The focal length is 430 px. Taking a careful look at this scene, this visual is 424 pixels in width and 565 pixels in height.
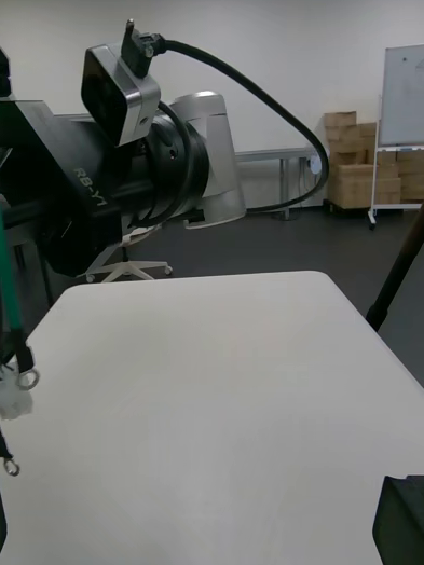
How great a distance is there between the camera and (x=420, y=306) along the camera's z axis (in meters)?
2.884

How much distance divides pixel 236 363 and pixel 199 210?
0.436 m

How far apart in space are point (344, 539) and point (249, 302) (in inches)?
25.28

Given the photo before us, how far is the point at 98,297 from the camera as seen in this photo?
3.694 feet

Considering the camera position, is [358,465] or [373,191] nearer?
[358,465]

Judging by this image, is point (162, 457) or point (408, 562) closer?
point (408, 562)

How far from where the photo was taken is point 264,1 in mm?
4710

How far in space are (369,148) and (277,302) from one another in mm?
4510

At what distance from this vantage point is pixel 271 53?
15.974 ft

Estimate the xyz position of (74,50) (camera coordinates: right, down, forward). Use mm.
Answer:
(-1608, -2734, 4879)

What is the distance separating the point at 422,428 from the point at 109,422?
440 millimetres

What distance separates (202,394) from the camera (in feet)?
2.232

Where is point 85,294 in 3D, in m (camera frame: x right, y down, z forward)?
(-0.346, 0.034, 1.150)

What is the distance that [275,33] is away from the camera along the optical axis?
4.809m

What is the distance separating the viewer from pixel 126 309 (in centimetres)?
103.2

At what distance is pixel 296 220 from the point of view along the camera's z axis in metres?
5.258

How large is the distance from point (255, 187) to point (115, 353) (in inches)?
187.56

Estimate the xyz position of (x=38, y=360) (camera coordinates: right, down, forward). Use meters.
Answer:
(-0.338, 0.153, 0.811)

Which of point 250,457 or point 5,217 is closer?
point 5,217

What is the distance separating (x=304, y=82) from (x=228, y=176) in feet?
17.073

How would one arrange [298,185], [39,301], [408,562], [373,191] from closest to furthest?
[408,562]
[39,301]
[373,191]
[298,185]

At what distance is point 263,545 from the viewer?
1.401ft

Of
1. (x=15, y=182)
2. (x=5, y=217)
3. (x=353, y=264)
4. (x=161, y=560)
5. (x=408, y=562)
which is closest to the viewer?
(x=408, y=562)
